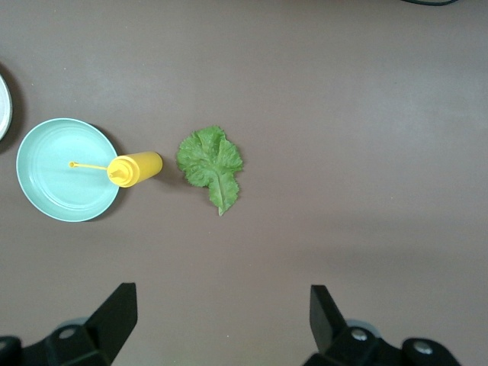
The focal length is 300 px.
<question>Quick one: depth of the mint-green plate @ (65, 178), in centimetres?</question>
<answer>57.9 cm.</answer>
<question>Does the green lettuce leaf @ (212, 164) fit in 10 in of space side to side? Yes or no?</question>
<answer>Yes.</answer>
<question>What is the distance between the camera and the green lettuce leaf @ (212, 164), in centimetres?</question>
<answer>56.2 cm.</answer>
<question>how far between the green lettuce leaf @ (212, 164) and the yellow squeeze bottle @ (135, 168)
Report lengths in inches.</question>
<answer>6.4 in.</answer>
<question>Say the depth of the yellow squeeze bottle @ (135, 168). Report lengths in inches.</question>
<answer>17.2 in.</answer>
